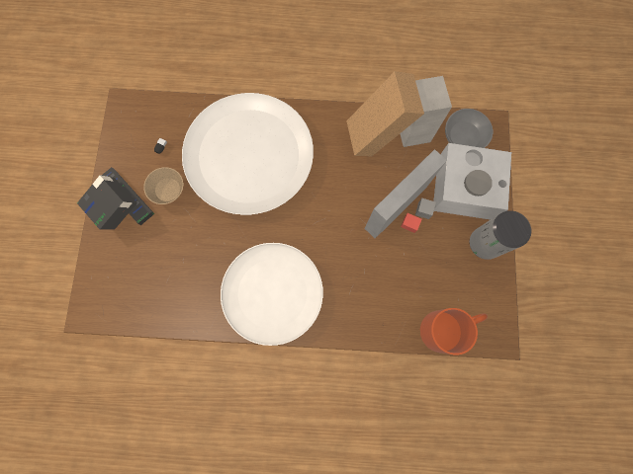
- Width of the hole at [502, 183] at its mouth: 0.016 meters
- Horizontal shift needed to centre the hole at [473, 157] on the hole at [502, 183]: 0.072 meters
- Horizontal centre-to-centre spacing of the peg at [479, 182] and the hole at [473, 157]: 0.052 meters
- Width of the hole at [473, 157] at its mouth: 0.034 meters
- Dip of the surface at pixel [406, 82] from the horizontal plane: 26 deg
